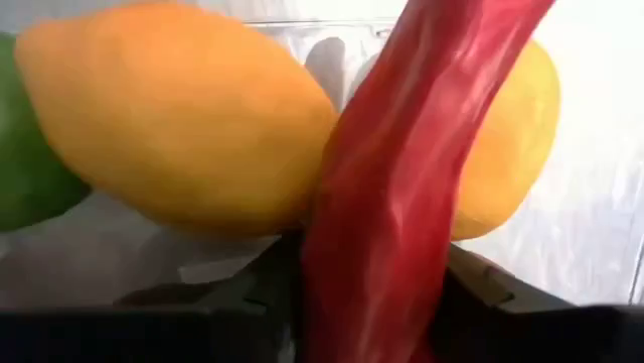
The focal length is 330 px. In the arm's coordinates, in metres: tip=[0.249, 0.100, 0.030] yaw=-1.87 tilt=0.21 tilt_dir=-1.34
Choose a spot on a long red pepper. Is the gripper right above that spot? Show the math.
Long red pepper: pixel (403, 192)
Where the gripper would land: (357, 239)
Gap right in the image ≈ -0.002 m
Gap up in the image ≈ 0.028 m
Image right, in the arm's axes = (cos(yaw), sin(yaw)) = (cos(-1.87), sin(-1.87)) = (-0.295, -0.956)
Image up, in the arm's axes = (-sin(yaw), cos(yaw)) = (0.956, -0.295)
Move = gap right × image right + gap up × image up = -0.002 × (-0.295, -0.956) + 0.028 × (0.956, -0.295) = (0.027, -0.006) m
Goal = tip + move = (0.249, 0.100) + (0.027, -0.006) = (0.276, 0.094) m
Length of the move = √(0.027² + (-0.006)²) = 0.028 m
Lined up (within 0.02 m)? 0.028 ≥ 0.02, so no
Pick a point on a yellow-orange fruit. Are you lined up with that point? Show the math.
Yellow-orange fruit: pixel (171, 120)
Where the gripper would land: (357, 239)
Gap right in the image ≈ -0.049 m
Gap up in the image ≈ 0.040 m
Image right, in the arm's axes = (cos(yaw), sin(yaw)) = (cos(-1.87), sin(-1.87)) = (-0.295, -0.956)
Image up, in the arm's axes = (-sin(yaw), cos(yaw)) = (0.956, -0.295)
Move = gap right × image right + gap up × image up = -0.049 × (-0.295, -0.956) + 0.040 × (0.956, -0.295) = (0.053, 0.035) m
Goal = tip + move = (0.249, 0.100) + (0.053, 0.035) = (0.302, 0.135) m
Length of the move = √(0.053² + 0.035²) = 0.064 m
Lined up (within 0.02 m)? 0.064 ≥ 0.02, so no
